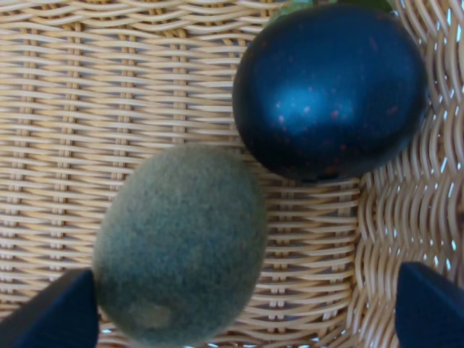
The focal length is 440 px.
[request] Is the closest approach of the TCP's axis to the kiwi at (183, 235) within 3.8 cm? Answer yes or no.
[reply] yes
